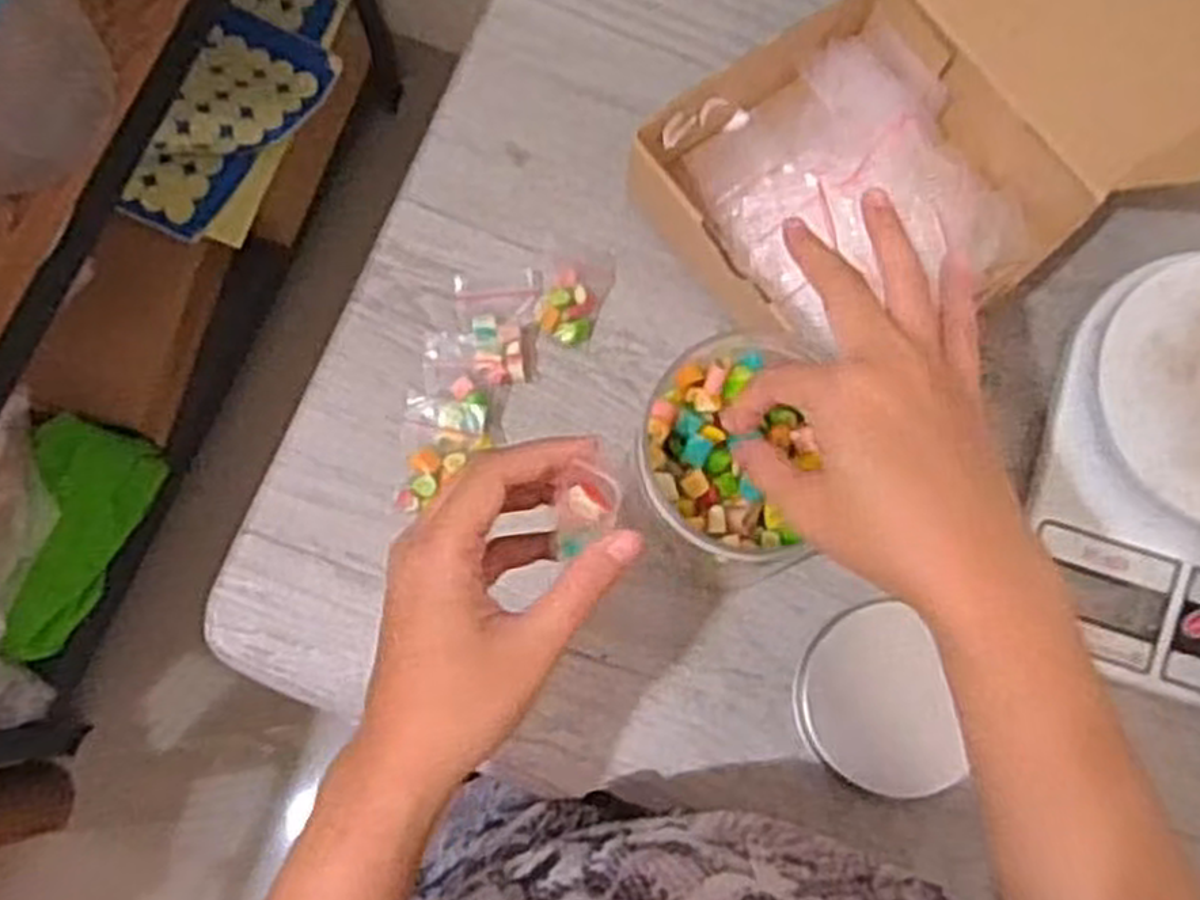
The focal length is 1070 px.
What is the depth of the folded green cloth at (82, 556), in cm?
107.1
